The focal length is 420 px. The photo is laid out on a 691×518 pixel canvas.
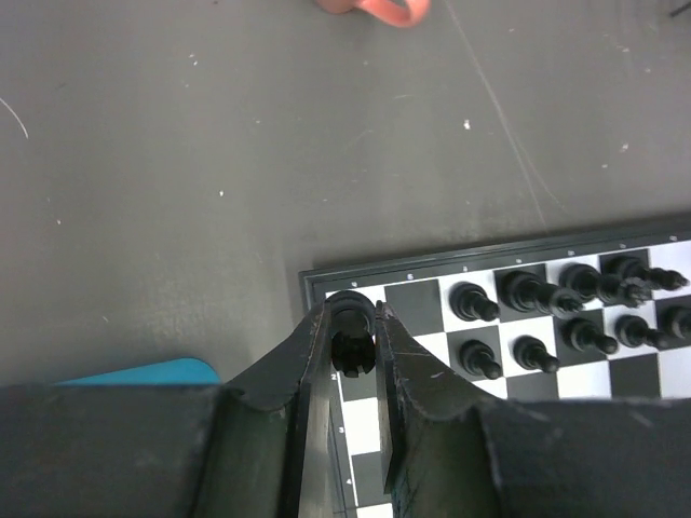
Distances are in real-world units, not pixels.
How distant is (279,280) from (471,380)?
0.141 m

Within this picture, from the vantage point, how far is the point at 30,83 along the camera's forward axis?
0.862ft

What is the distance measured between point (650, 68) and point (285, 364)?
33.4 centimetres

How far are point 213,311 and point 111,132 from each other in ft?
0.433

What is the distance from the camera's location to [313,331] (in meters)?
0.113

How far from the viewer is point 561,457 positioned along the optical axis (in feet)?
0.100

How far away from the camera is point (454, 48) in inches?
10.97

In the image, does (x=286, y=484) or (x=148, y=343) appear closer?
(x=286, y=484)

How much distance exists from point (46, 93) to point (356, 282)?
229 millimetres

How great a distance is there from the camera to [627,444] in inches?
1.23

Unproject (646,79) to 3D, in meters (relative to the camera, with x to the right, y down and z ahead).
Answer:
(0.204, -0.125, 0.289)

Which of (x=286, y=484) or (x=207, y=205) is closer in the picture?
(x=286, y=484)

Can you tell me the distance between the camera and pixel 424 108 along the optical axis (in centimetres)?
28.0

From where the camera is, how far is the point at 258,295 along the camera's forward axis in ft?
0.921

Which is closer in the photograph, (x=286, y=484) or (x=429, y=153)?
(x=286, y=484)

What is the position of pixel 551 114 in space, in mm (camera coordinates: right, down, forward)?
(137, -99, 286)

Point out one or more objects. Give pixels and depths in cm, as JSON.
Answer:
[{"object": "black rook", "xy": [352, 351], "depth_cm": 14.2}]

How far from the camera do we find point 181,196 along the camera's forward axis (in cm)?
27.3
